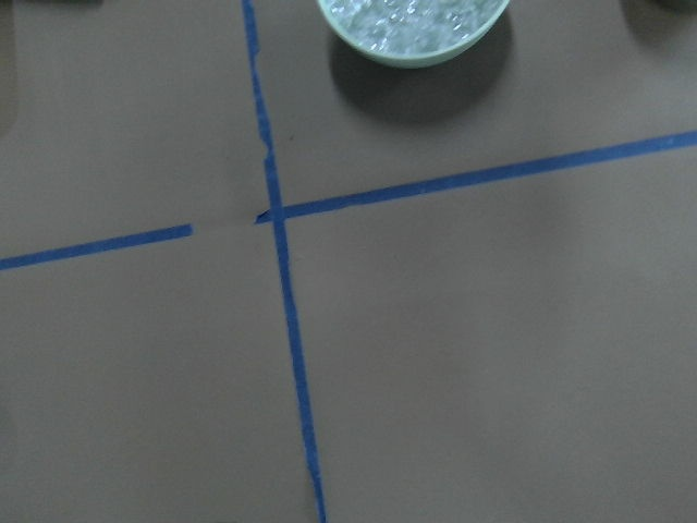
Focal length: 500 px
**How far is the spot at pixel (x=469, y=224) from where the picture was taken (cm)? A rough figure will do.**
36 centimeters.

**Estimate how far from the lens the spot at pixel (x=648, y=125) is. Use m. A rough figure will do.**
0.34 meters.

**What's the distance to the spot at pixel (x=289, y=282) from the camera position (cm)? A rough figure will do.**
39 centimeters.

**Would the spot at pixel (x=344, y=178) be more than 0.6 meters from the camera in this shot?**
No.

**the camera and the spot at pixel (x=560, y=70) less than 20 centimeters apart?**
No.

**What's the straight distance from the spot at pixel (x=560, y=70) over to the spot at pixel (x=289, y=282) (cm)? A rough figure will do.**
25 centimeters.

